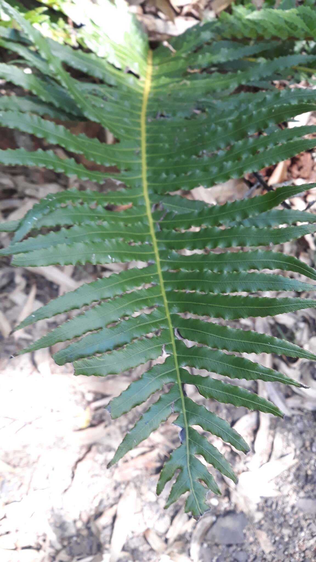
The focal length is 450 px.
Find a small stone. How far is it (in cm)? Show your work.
Pixel: (228, 529)
Edge pixels: (207, 540), (247, 520)
Span in the image = sqrt((247 - 207)**2 + (540 - 520)**2) = 45 px
Actual span ~ 4.5 cm
Depth = focal length * actual span / span in the image = 450 * 4.5 / 45 = 45.0 cm
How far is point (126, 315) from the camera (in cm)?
33.6
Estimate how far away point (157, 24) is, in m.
0.55
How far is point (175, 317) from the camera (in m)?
0.34
